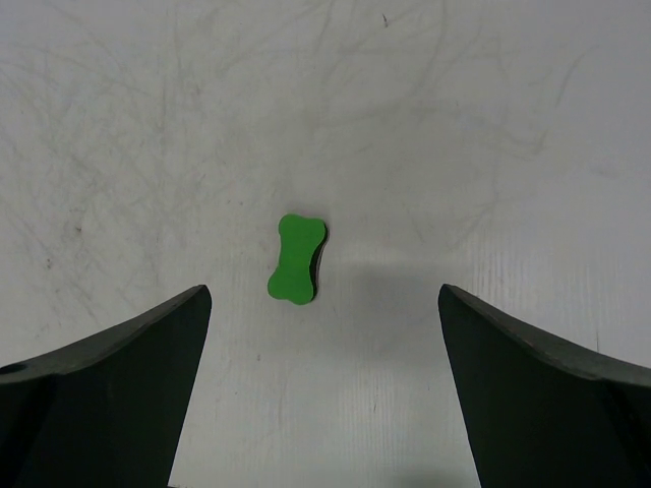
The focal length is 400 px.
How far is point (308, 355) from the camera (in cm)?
33.4
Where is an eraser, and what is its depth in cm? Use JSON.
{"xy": [296, 258], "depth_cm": 32.2}
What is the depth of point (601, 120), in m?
0.289
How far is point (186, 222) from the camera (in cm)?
36.8
